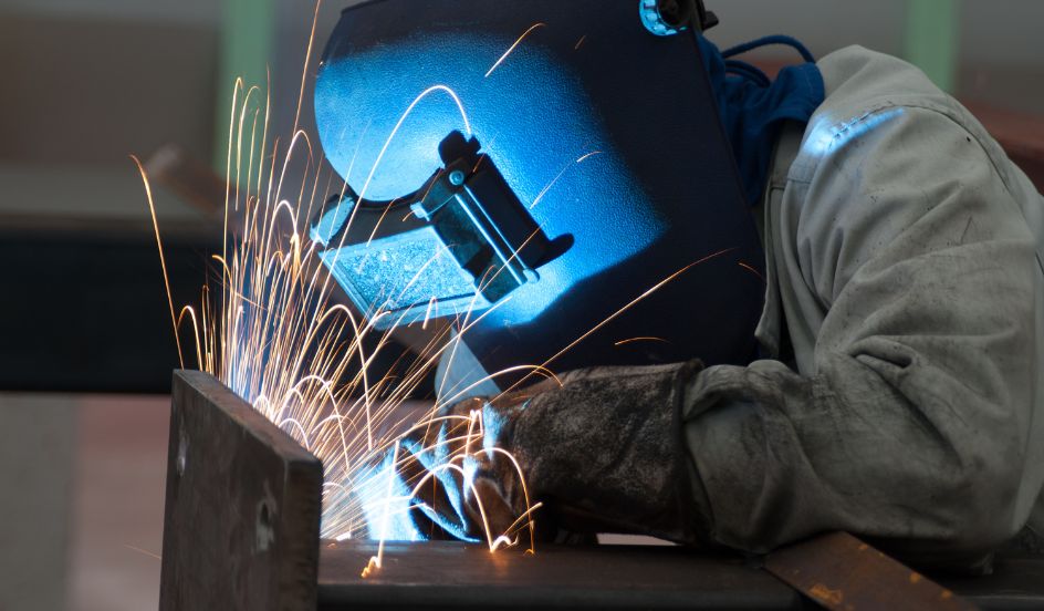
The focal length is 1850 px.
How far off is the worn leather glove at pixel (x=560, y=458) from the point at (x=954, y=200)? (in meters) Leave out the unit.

0.39

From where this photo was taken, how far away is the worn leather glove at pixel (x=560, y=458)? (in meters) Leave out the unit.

1.51

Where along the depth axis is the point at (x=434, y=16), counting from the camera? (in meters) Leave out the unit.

1.77

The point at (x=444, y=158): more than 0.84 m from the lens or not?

yes

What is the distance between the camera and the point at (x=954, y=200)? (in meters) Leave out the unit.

1.53

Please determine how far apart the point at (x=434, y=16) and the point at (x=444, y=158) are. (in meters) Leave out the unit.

0.14

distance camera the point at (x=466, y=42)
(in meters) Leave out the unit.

1.75

